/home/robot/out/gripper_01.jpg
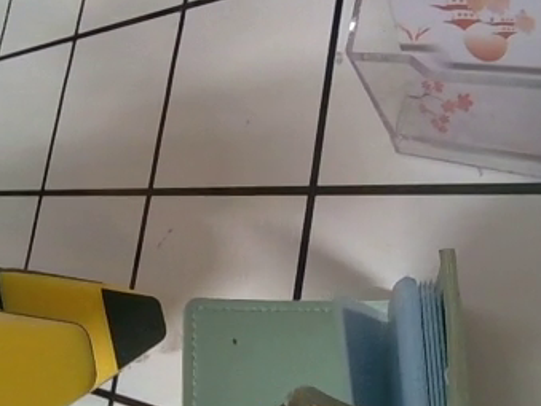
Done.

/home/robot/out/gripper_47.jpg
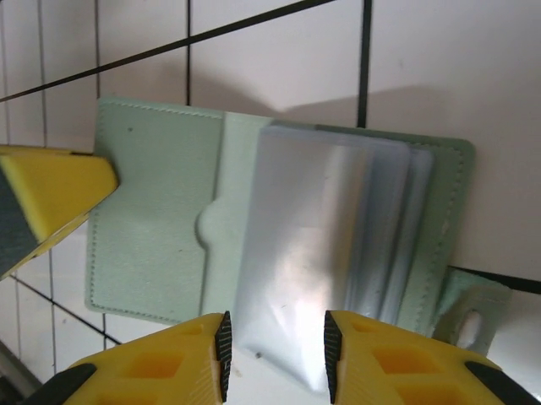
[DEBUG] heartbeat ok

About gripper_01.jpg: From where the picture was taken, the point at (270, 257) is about 258 mm away.
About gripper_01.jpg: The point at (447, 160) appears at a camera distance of 218 mm.
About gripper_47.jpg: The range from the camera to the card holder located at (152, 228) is 159 mm.
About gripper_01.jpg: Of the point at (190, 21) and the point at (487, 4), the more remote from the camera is the point at (190, 21).
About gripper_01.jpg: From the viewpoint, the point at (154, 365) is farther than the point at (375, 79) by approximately 42 mm.
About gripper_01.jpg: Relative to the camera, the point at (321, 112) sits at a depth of 258 mm.
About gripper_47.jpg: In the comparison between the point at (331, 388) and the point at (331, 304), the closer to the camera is the point at (331, 388).
